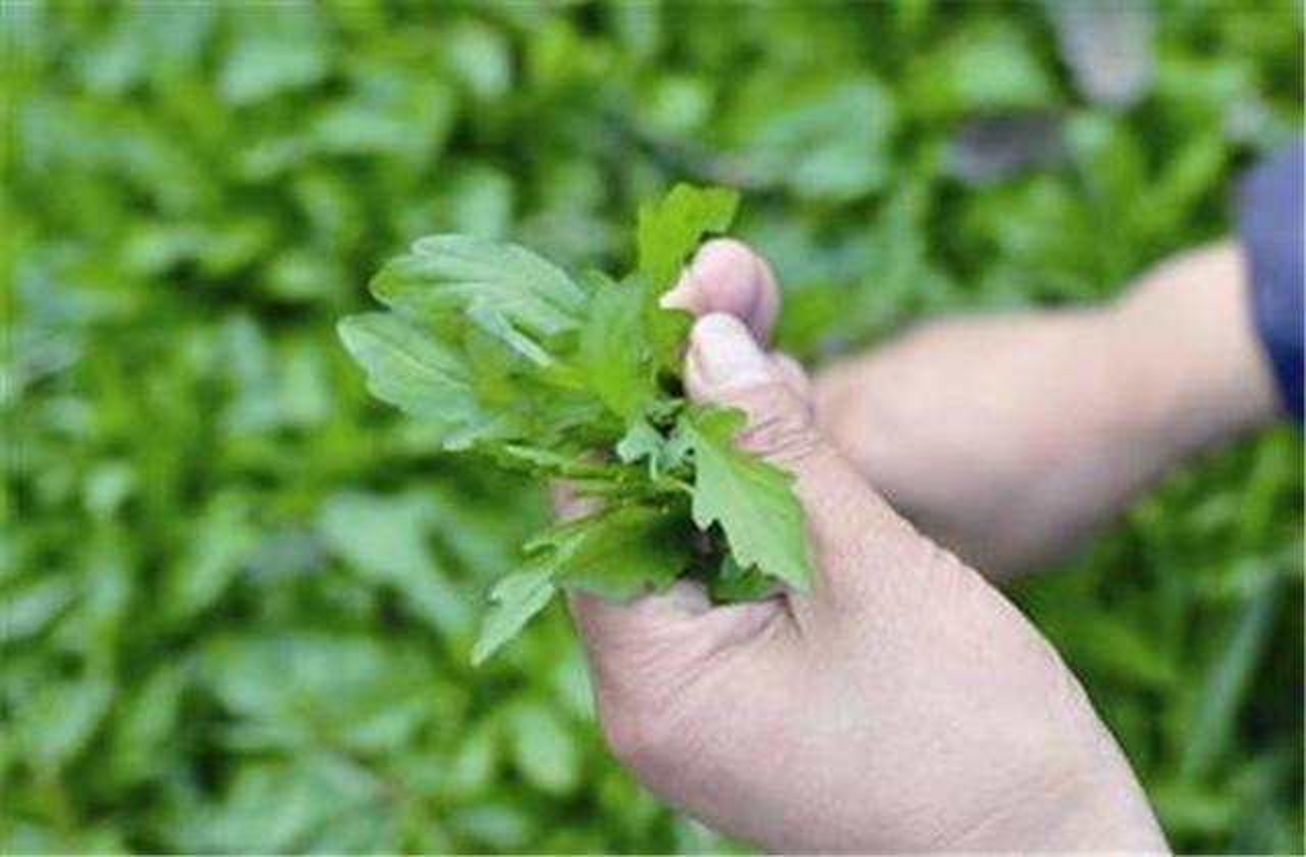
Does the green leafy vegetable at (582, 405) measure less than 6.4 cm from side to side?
No.
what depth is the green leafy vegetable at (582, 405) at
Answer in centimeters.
About 83.3 cm.
